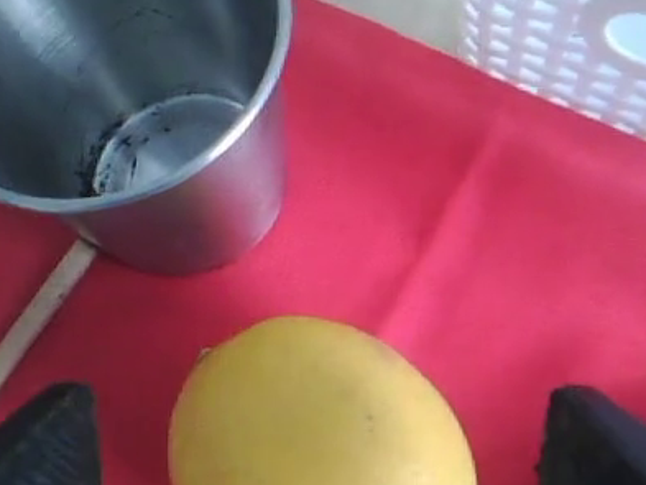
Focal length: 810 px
point column 66, row 191 minus point column 211, row 375 depth (inches): 2.0
point column 505, row 127 minus point column 370, row 411 depth (inches): 2.5
point column 59, row 117 minus point column 554, row 480 depth (inches): 3.9
true distance point column 505, row 127 to point column 370, row 411 (inches): 3.9
straight-line distance point column 59, row 117 to point column 272, row 84 (inches): 3.5
estimated 3D distance, point column 211, row 375 to point column 554, row 480 (inches): 3.0
point column 272, row 84 camera distance (inches): 5.9
